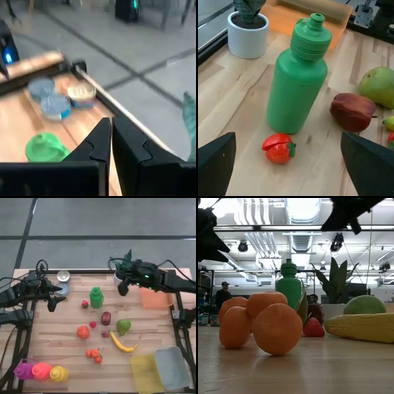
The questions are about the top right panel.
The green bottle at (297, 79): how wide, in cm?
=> The green bottle at (297, 79): about 7.0 centimetres.
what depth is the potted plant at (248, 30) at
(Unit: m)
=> Its depth is about 0.414 metres.
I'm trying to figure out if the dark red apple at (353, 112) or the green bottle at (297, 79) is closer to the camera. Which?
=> I'd say the green bottle.
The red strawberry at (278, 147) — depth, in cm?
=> Approximately 28.5 centimetres.
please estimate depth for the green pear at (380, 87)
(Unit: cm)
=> Looks like 38.9 centimetres.
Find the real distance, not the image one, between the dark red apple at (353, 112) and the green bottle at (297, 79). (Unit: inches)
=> Best guess: 5.7 inches.
